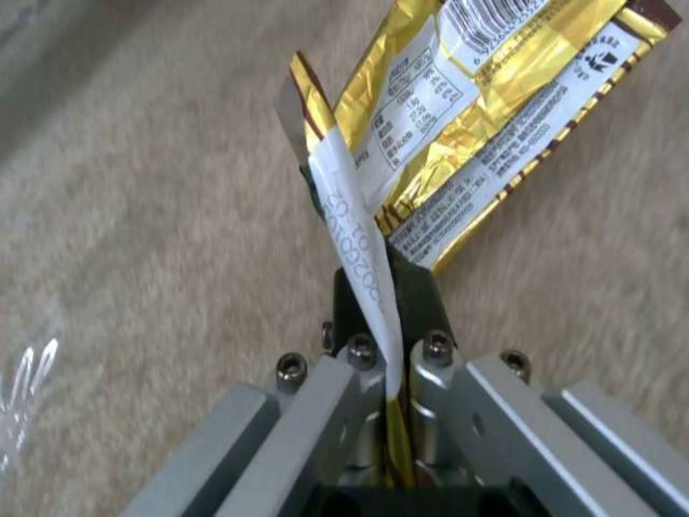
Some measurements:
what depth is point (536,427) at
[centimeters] 6.5 cm
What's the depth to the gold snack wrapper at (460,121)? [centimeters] 13.3 cm
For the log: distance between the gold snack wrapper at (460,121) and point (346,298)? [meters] 0.070 m
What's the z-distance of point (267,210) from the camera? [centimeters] 15.5 cm
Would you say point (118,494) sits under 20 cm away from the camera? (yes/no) yes
